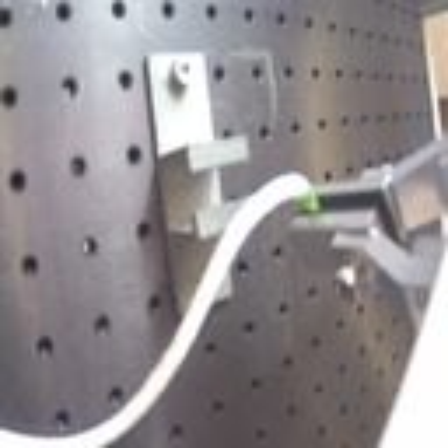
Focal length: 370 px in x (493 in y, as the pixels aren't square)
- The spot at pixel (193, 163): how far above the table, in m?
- 0.028 metres
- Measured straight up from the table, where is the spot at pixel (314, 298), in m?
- 0.000 metres
